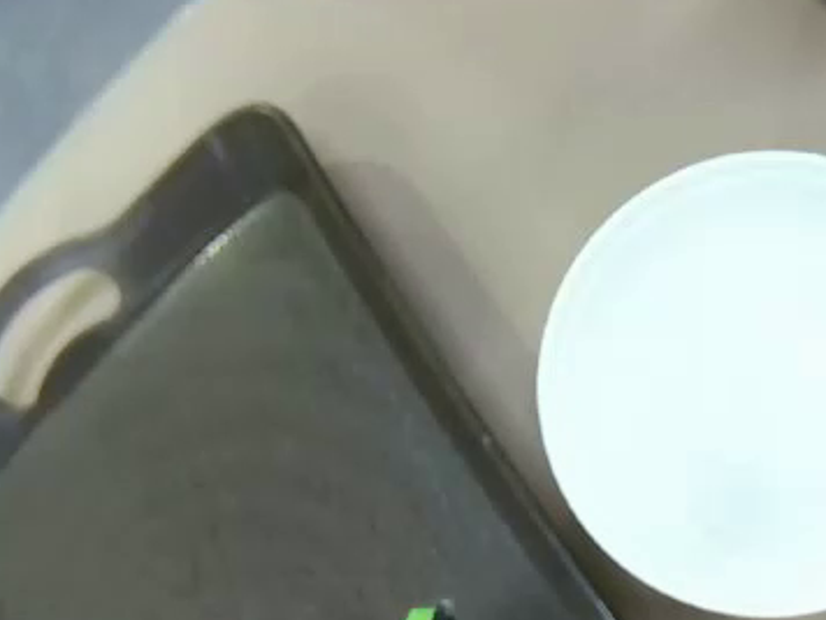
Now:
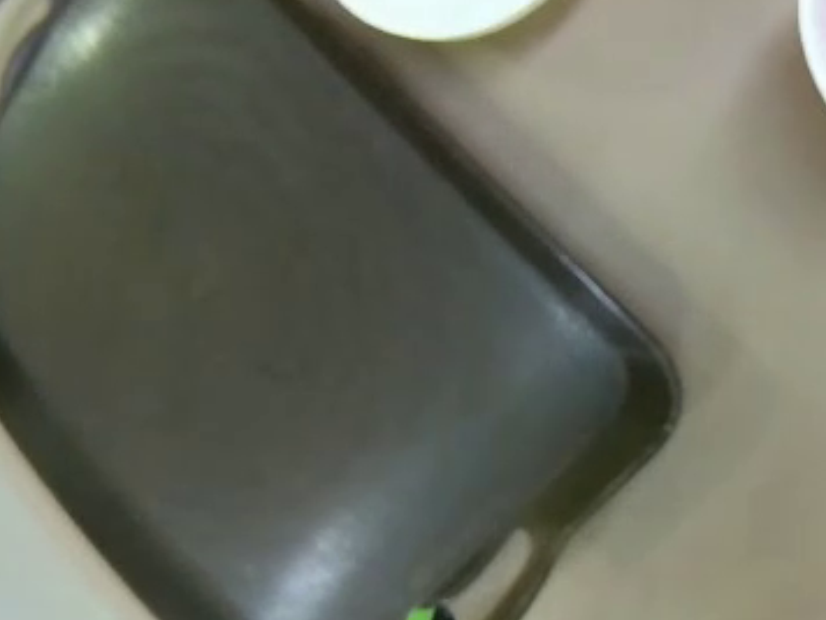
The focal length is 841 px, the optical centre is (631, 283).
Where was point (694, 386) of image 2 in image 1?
out of view
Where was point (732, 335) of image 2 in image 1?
out of view
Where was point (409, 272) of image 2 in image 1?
out of view
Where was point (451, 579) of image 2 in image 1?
out of view
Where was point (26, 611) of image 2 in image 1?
out of view
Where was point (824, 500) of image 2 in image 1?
out of view
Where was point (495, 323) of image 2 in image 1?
out of view
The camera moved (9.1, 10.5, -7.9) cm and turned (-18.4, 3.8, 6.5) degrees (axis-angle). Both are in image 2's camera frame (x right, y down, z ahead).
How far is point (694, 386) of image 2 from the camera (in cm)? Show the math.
Same point in image 1: out of view, so can't triangulate
Depth ≈ 34.5 cm
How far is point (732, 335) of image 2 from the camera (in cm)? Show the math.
Same point in image 1: out of view, so can't triangulate
Depth ≈ 34.3 cm
